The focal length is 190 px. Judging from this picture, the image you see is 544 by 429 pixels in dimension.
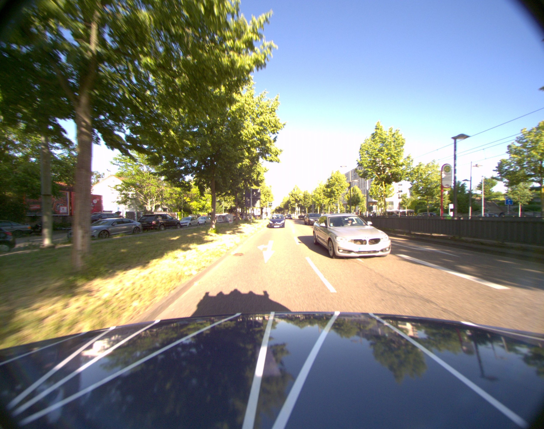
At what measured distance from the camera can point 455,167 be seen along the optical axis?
27.2 ft

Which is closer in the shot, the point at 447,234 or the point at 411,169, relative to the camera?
the point at 447,234

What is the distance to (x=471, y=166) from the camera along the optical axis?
1925 centimetres

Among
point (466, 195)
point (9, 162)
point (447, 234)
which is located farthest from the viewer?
point (466, 195)

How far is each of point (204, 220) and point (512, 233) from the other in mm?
29061

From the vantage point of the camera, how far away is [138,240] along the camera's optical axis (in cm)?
996

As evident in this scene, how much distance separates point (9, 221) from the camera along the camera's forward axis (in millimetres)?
16734

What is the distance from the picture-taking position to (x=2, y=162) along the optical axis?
50.5ft

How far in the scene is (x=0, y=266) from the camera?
5.18 metres

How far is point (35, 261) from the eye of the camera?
5.66m

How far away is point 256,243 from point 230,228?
30.9ft

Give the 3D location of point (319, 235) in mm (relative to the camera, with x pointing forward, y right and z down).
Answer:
(8297, 2004, 834)

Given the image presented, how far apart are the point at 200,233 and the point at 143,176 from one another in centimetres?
2714

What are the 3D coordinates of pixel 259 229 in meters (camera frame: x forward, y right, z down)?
(18.88, -1.31, 1.25)

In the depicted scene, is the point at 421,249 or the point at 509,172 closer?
the point at 421,249

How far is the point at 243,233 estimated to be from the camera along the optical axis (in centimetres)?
1434

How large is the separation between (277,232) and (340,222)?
8377 millimetres

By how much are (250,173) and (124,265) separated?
11.2 metres

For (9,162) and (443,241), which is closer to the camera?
(443,241)

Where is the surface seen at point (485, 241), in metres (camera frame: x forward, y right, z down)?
(7.09, 7.87, 0.92)

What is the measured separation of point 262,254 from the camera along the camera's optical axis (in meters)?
8.07

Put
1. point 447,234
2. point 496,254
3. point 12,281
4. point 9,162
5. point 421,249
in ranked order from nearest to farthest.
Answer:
point 12,281
point 496,254
point 421,249
point 447,234
point 9,162

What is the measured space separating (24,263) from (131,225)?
10.3 m
